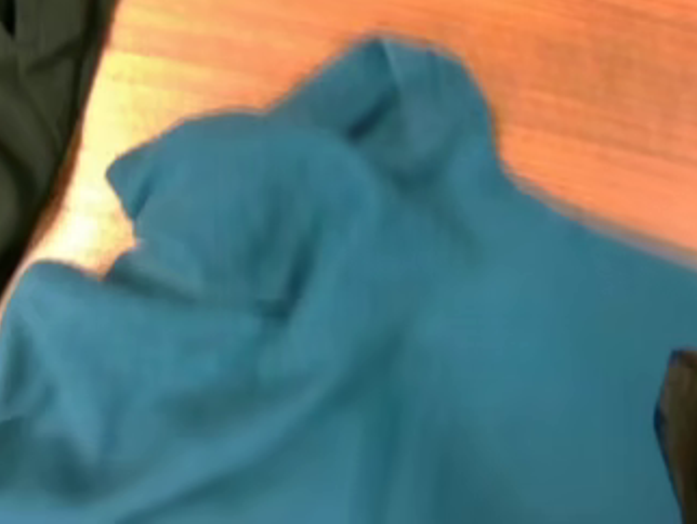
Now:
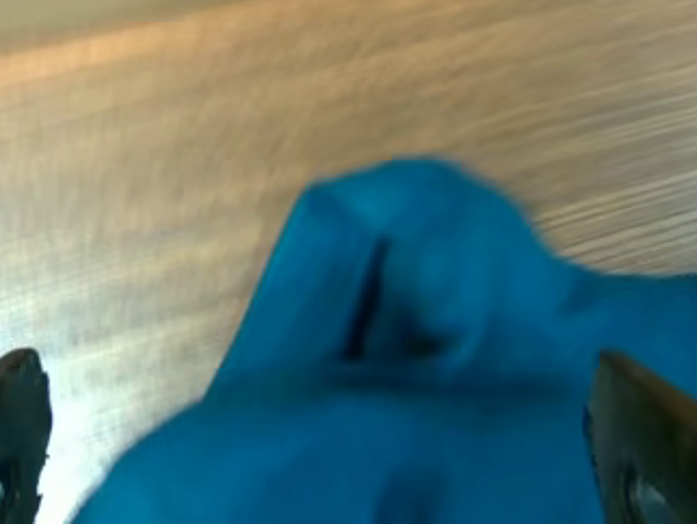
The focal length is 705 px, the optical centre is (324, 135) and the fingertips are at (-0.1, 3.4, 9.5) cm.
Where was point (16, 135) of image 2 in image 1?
out of view
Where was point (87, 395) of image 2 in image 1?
[174, 90]
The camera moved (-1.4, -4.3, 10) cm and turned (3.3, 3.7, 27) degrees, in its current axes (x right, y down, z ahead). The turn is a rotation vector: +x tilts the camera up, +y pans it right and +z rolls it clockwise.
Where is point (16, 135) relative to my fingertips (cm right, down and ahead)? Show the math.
Same point in image 1: out of view, so can't triangulate
Estimated depth ≈ 22.7 cm
Right of the camera = (x - centre x) × depth / focal length = (16 - 324) × 22.7 / 705 = -9.9 cm
Down from the camera = (y - centre y) × depth / focal length = (135 - 135) × 22.7 / 705 = 0.0 cm
Offset = (right, down, depth) - fingertips = (-9.9, 0.0, 22.7) - (-0.1, 3.4, 9.5) = (-9.8, -3.4, 13.2) cm
Would the fingertips close on that exact spot? no
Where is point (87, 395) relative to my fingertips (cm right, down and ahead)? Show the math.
Same point in image 1: (174, 90)
Lens distortion: small
With the camera's turn undone = (174, 90) rotated by (-3.3, -3.7, -27) degrees = (132, 214)
Shift in y = 214 - 395 = -181 px
Pixels from centre = 214 - 135 = 79 px
Depth = (focal length × move down - pixels from centre × move ahead) / shift = (705 × (-4.3) - 79 × 10) / (-181) = (-3031.5 - 790) / (-181) = -3821.5 / (-181) = 21.1 cm
Right of the camera = (x - centre x) × depth / focal length = (87 - 324) × 21.1 / 705 = -7.1 cm
Down from the camera = (y - centre y) × depth / focal length = (395 - 135) × 21.1 / 705 = 7.8 cm
Offset = (right, down, depth) - fingertips = (-7.1, 7.8, 21.1) - (-0.1, 3.4, 9.5) = (-7.0, 4.4, 11.6) cm
Would the fingertips close on that exact spot? no
